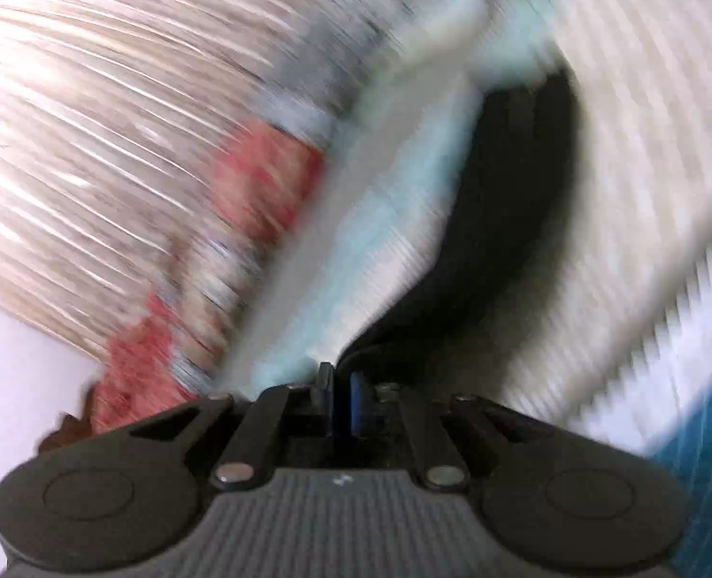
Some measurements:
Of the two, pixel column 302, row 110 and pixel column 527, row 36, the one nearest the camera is pixel column 527, row 36.
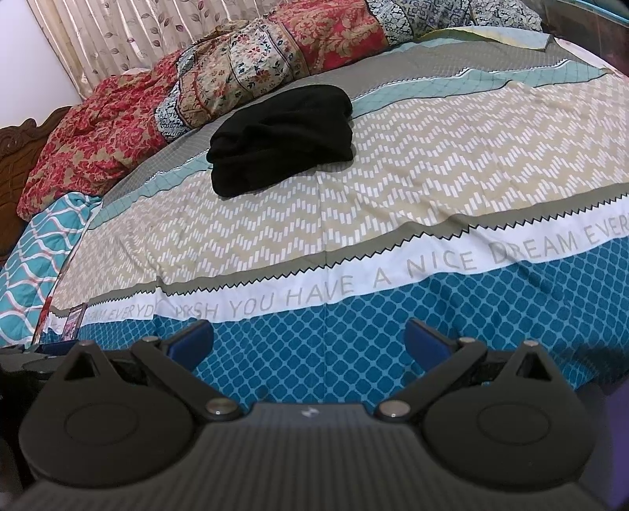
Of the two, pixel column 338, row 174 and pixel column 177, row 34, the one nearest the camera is pixel column 338, row 174.
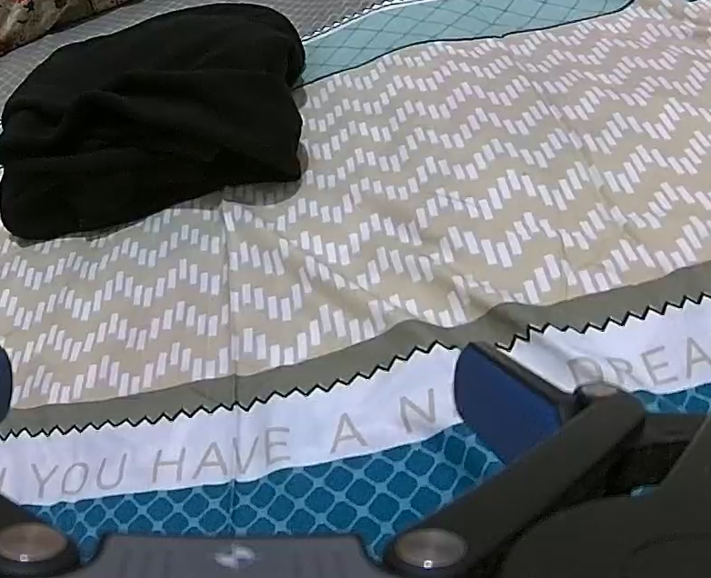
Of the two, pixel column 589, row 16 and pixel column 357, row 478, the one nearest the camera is pixel column 357, row 478.
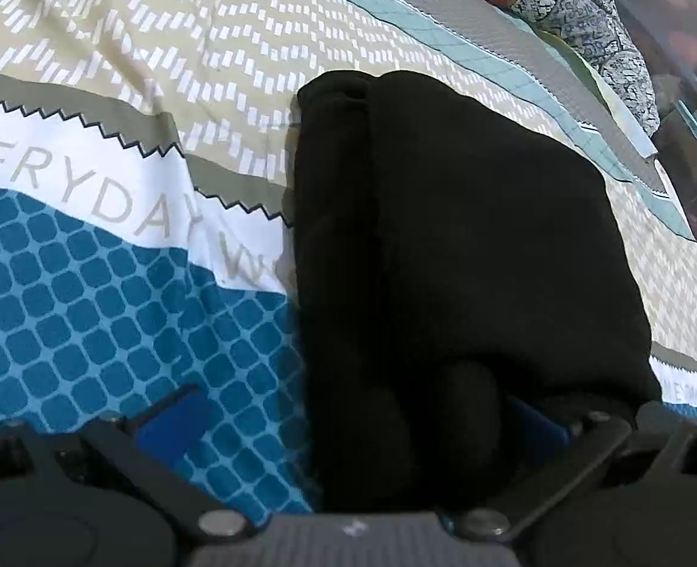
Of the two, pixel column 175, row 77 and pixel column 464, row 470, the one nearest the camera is pixel column 464, row 470.
